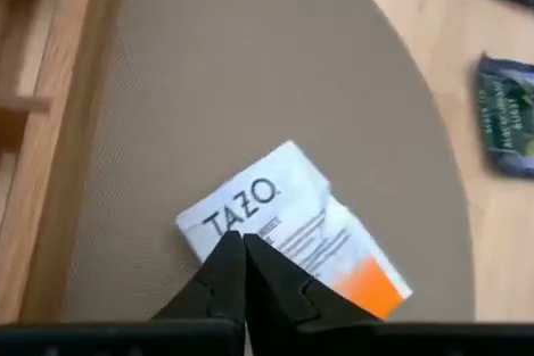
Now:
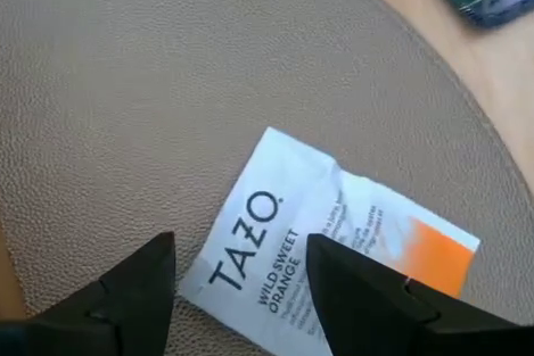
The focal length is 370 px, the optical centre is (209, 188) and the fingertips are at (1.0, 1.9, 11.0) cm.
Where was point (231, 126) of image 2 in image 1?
[267, 127]
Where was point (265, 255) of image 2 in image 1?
[250, 226]
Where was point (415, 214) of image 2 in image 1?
[371, 250]
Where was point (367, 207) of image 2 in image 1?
[339, 227]
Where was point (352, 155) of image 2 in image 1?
[344, 187]
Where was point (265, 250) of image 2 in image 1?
[252, 222]
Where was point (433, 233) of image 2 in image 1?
[380, 270]
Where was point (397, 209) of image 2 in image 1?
[361, 240]
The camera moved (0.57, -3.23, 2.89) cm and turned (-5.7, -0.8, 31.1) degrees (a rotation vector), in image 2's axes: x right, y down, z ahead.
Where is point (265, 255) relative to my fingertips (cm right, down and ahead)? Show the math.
In image 1: (250, 226)
Lens distortion: small
Corrected for the turn = (250, 226) rotated by (5.7, 0.8, -31.1) degrees = (259, 163)
Disparity in y = 163 − 255 = -92 px
Pixels from centre = 163 − 188 = -25 px
Depth = (focal length × move down − pixels from centre × move ahead) ÷ disparity = (370 × (-3.23) − (-25) × 2.89) ÷ (-92) = (-1195.1 − (-72.25)) ÷ (-92) = -1122.85 ÷ (-92) = 12.2 cm
Right of the camera = (x − centre x) × depth ÷ focal length = (265 − 209) × 12.2 ÷ 370 = 1.8 cm
Down from the camera = (y − centre y) × depth ÷ focal length = (255 − 188) × 12.2 ÷ 370 = 2.2 cm
Offset = (right, down, depth) − fingertips = (1.8, 2.2, 12.2) − (1.0, 1.9, 11.0) = (0.8, 0.3, 1.2) cm
If I closed now, would that point be between the fingertips? maybe
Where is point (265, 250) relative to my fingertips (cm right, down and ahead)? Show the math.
In image 1: (252, 222)
Lens distortion: small
Corrected for the turn = (252, 222) rotated by (5.7, 0.8, -31.1) degrees = (259, 158)
Disparity in y = 158 − 250 = -92 px
Pixels from centre = 158 − 188 = -30 px
Depth = (focal length × move down − pixels from centre × move ahead) ÷ disparity = (370 × (-3.23) − (-30) × 2.89) ÷ (-92) = (-1195.1 − (-86.7)) ÷ (-92) = -1108.4 ÷ (-92) = 12.0 cm
Right of the camera = (x − centre x) × depth ÷ focal length = (265 − 209) × 12.0 ÷ 370 = 1.8 cm
Down from the camera = (y − centre y) × depth ÷ focal length = (250 − 188) × 12.0 ÷ 370 = 2.0 cm
Offset = (right, down, depth) − fingertips = (1.8, 2.0, 12.0) − (1.0, 1.9, 11.0) = (0.8, 0.1, 1.0) cm
If I closed now, would that point be between the fingertips? maybe
